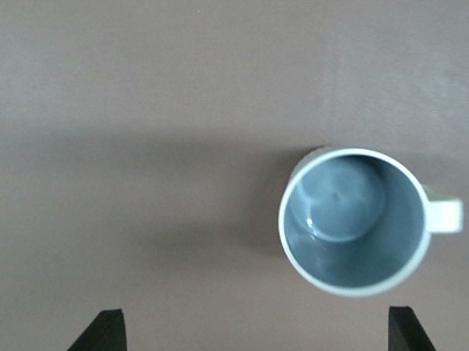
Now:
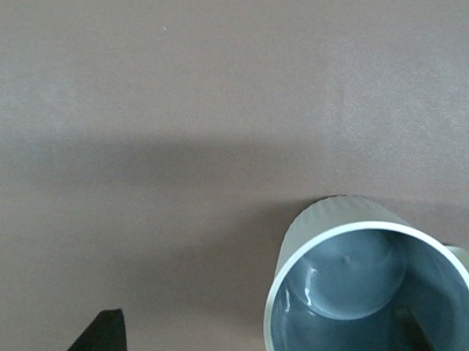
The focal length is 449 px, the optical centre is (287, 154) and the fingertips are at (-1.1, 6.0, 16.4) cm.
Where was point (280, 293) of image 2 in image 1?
[286, 214]
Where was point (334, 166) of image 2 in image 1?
[330, 122]
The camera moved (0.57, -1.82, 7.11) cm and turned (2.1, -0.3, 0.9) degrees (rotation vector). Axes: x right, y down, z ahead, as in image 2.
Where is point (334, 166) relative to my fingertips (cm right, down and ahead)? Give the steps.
In image 1: (330, 122)
Lens distortion: small
With the camera's turn undone = (330, 122) rotated by (-2.1, 0.3, -0.9) degrees = (332, 138)
Parallax in y = 138 - 166 = -28 px
Pixels from centre = 138 - 154 = -16 px
Depth = (focal length · move down - pixels from centre · move ahead) / parallax = (449 · (-1.82) - (-16) · 7.11) / (-28) = (-817.18 - (-113.76)) / (-28) = -703.42 / (-28) = 25.1 cm
Right of the camera = (x - centre x) · depth / focal length = (334 - 287) · 25.1 / 449 = 2.6 cm
Down from the camera = (y - centre y) · depth / focal length = (166 - 154) · 25.1 / 449 = 0.7 cm
Offset = (right, down, depth) - fingertips = (2.6, 0.7, 25.1) - (-1.1, 6.0, 16.4) = (3.7, -5.3, 8.7) cm
Would the fingertips close on that exact spot? no
